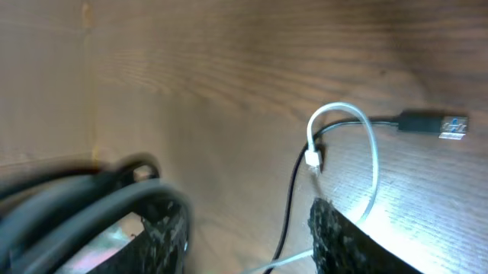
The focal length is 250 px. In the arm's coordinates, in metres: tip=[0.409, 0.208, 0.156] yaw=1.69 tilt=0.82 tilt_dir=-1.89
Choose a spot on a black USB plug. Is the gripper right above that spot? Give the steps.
Black USB plug: pixel (417, 121)
Spot straight below the gripper: (375, 162)
Offset right in the picture ~ 0.029 m
Offset up in the picture ~ 0.037 m
Picture right, in the arm's axes = (cos(yaw), sin(yaw)) = (cos(1.69), sin(1.69)) = (-0.119, 0.993)
Picture up, in the arm's axes = (-sin(yaw), cos(yaw)) = (-0.993, -0.119)
Move = offset right * picture right + offset up * picture up = 0.029 * (-0.119, 0.993) + 0.037 * (-0.993, -0.119) = (-0.040, 0.024) m
Target = tip + move = (0.409, 0.208) + (-0.040, 0.024) = (0.369, 0.232) m
Length of the move = sqrt((-0.040)**2 + 0.024**2) = 0.047 m
Lined up (within 0.02 m)? 0.047 >= 0.02, so no
